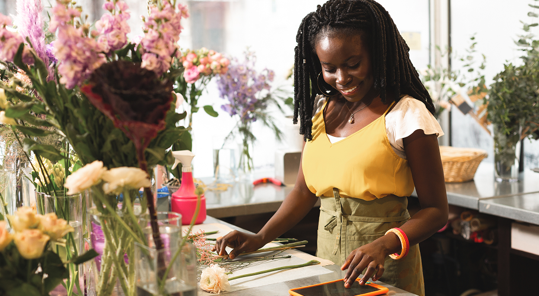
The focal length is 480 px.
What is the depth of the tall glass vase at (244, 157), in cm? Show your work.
Edges: (245, 138), (243, 181)
True size ≈ 22.7 cm
Size in pixels = √((245 − 243)² + (181 − 138)²) = 43 px
Distance from the camera = focal length × true size / size in pixels = 480 × 22.7 / 43 = 253.4 cm
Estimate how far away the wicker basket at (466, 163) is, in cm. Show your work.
Edges: (440, 155), (487, 155)
True size ≈ 22.2 cm
Size in pixels = 487 − 440 = 47 px
Distance from the camera = focal length × true size / size in pixels = 480 × 22.2 / 47 = 226.7 cm
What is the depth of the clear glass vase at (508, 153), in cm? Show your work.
Edges: (498, 127), (498, 181)
True size ≈ 25.3 cm
Size in pixels = 181 − 127 = 54 px
Distance from the camera = focal length × true size / size in pixels = 480 × 25.3 / 54 = 224.9 cm
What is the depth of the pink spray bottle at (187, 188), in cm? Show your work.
Edges: (186, 150), (189, 224)
True size ≈ 24.4 cm
Size in pixels = √((189 − 186)² + (224 − 150)²) = 74 px
Distance from the camera = focal length × true size / size in pixels = 480 × 24.4 / 74 = 158.3 cm
